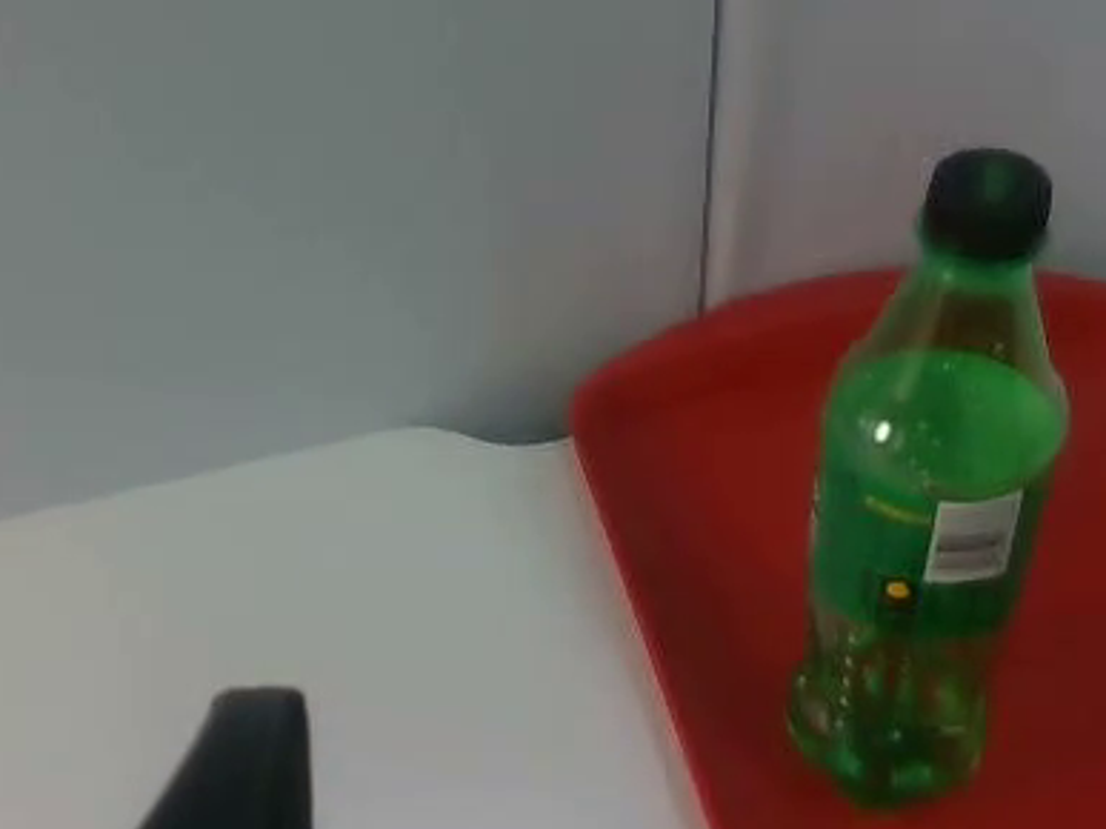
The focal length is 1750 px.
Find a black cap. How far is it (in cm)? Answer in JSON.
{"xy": [990, 195], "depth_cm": 43.3}
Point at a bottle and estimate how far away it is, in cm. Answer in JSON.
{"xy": [947, 421], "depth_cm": 47.0}
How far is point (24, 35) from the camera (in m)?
0.569
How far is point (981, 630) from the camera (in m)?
0.517
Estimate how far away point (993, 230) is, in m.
0.432
